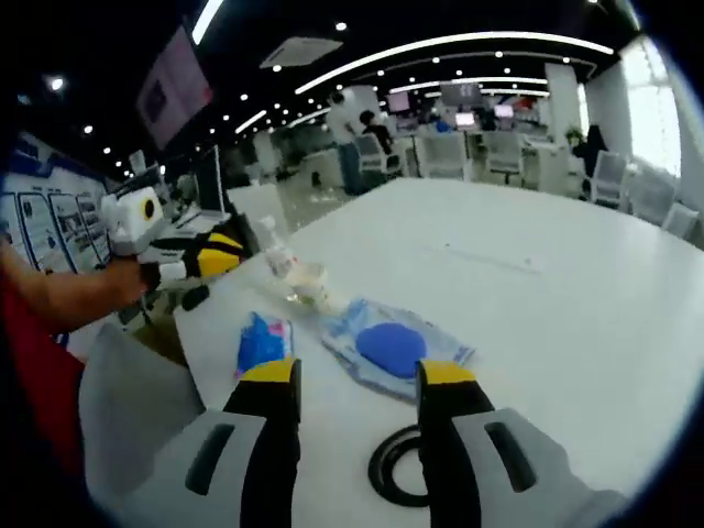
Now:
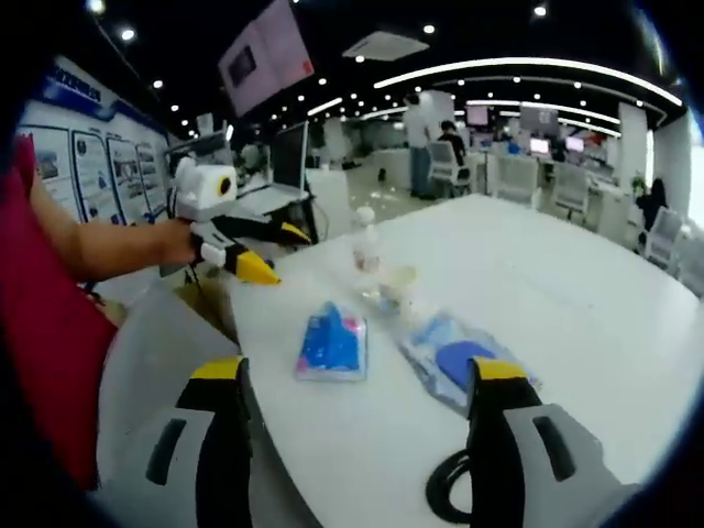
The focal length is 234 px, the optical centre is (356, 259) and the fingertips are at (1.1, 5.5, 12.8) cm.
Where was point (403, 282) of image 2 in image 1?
[310, 280]
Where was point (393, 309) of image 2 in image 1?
[311, 307]
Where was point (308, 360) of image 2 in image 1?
[242, 368]
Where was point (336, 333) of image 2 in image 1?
[262, 340]
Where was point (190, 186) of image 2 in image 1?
[118, 221]
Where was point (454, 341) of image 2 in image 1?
[374, 325]
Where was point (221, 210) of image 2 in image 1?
[152, 235]
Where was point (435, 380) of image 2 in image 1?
[357, 366]
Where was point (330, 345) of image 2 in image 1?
[258, 352]
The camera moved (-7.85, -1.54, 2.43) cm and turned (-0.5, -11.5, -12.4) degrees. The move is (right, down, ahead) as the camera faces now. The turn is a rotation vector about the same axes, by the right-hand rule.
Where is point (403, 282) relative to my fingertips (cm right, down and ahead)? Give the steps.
Same point in image 1: (310, 280)
Lens distortion: small
Without the rotation = (310, 280) rotated by (0.5, 11.5, 12.4) degrees = (354, 272)
Shift in x = 354 - 403 = -49 px
Pixels from centre = 354 - 356 = -2 px
Depth = (focal length * move right - pixels from centre * move ahead) / shift = (234 * (-7.85) - (-2) * 2.43) / (-49) = (-1836.9 - (-4.86)) / (-49) = -1832.04 / (-49) = 37.4 cm
Right of the camera = (x - centre x) * depth / focal length = (403 - 356) * 37.4 / 234 = 7.5 cm
Down from the camera = (y - centre y) * depth / focal length = (282 - 259) * 37.4 / 234 = 3.7 cm
From the fingertips = (right, down, depth) - fingertips = (7.5, 3.7, 37.4) - (1.1, 5.5, 12.8) = (6.4, -1.8, 24.6) cm
Between the fingers? no
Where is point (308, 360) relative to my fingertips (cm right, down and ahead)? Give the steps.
Same point in image 1: (242, 368)
Lens distortion: too large to triangulate
Depth by eye: about 32.2 cm
Right of the camera: about -7.2 cm
Down from the camera: about 15.1 cm
From the fingertips = (right, down, depth) - fingertips = (-7.2, 15.1, 32.2) - (1.1, 5.5, 12.8) = (-8.3, 9.6, 19.4) cm
Between the fingers? no
